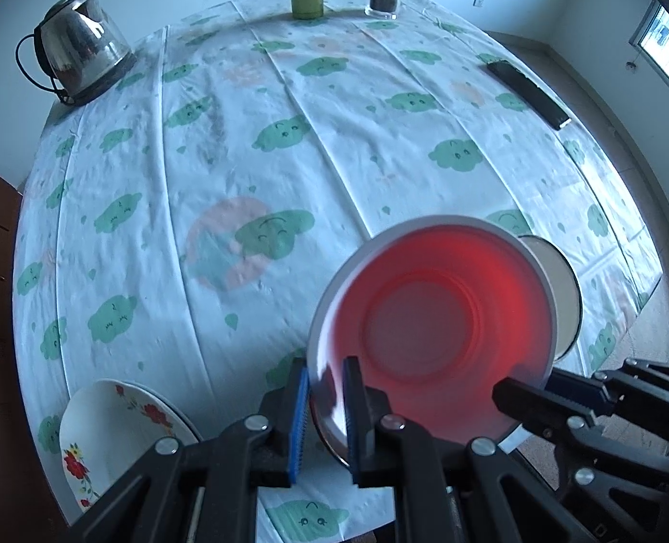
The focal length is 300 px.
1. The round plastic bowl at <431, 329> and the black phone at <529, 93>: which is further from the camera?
The black phone.
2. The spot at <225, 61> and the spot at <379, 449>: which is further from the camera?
The spot at <225, 61>.
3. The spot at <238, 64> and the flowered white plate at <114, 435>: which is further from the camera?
The spot at <238, 64>.
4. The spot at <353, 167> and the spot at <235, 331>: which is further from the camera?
The spot at <353, 167>.
